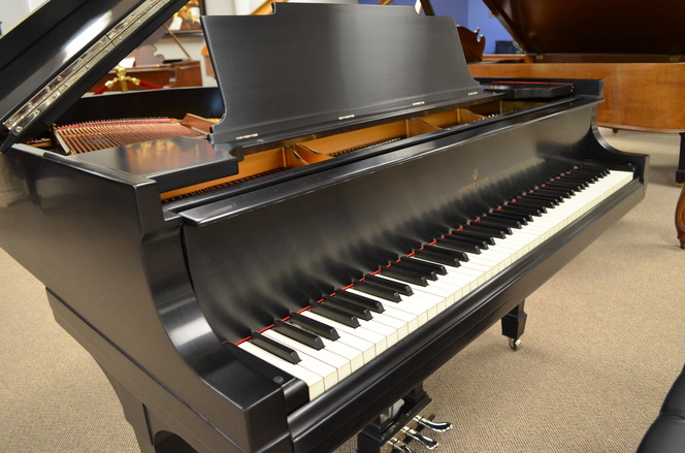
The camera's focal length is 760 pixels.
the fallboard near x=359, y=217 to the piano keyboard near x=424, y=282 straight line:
0.23 meters
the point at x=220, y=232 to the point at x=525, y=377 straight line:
1.58 meters
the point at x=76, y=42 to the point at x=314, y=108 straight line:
0.64 meters
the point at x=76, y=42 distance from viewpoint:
1.96 meters
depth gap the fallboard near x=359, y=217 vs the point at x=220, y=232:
0.27 meters
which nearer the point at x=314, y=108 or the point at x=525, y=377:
The point at x=314, y=108
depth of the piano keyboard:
1.91 meters
